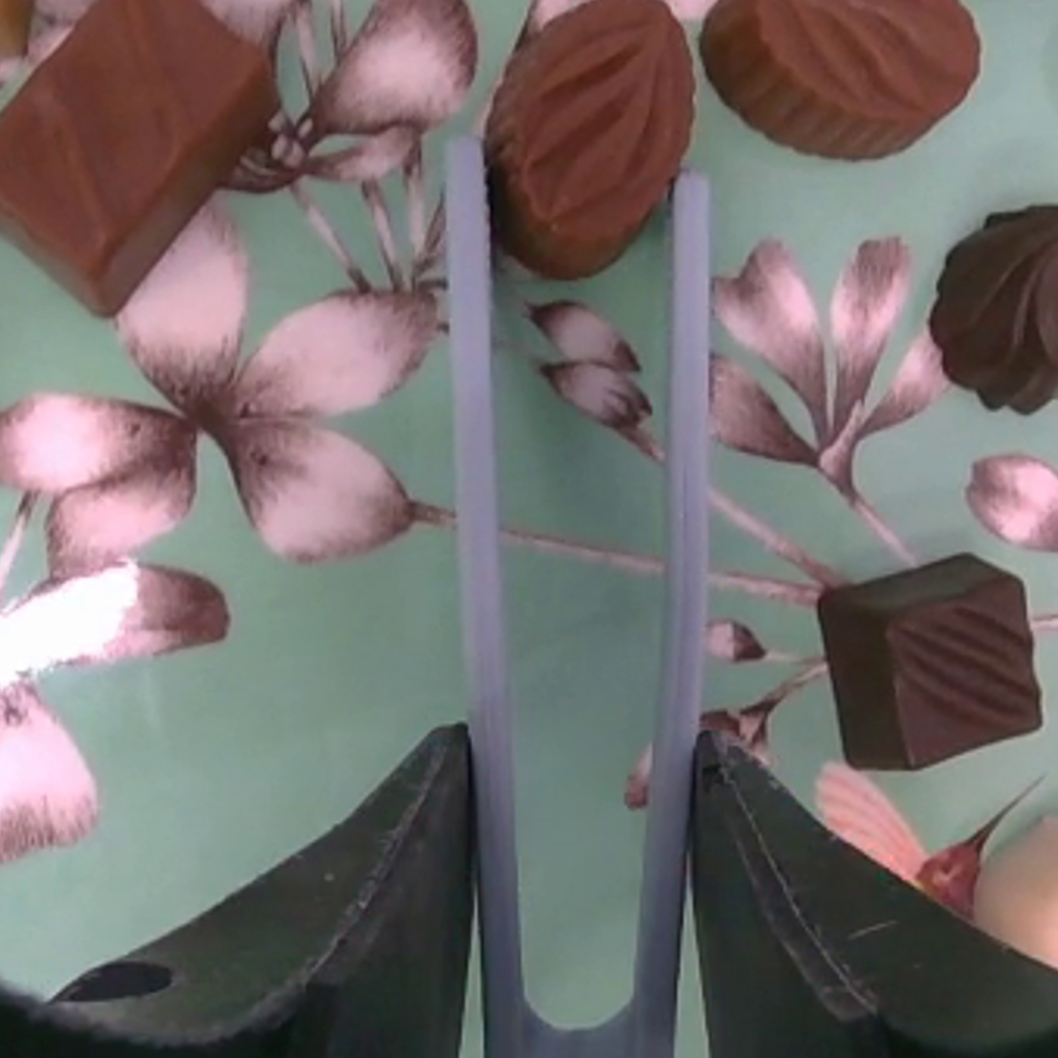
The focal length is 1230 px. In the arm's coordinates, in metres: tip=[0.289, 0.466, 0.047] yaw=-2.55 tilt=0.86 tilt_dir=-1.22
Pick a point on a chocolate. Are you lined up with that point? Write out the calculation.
Chocolate: pixel (129, 123)
Spot straight below the gripper: (545, 727)
Offset right in the image ≈ -0.050 m
Offset up in the image ≈ 0.073 m
Image right, in the arm's axes = (cos(yaw), sin(yaw)) = (cos(-2.55), sin(-2.55)) = (-0.830, -0.558)
Image up, in the arm's axes = (-sin(yaw), cos(yaw)) = (0.558, -0.830)
Move = offset right × image right + offset up × image up = -0.050 × (-0.830, -0.558) + 0.073 × (0.558, -0.830) = (0.082, -0.033) m
New position = tip + move = (0.289, 0.466) + (0.082, -0.033) = (0.371, 0.433) m
Length of the move = √(0.082² + (-0.033)²) = 0.088 m
Lined up (within 0.02 m)? 0.088 ≥ 0.02, so no
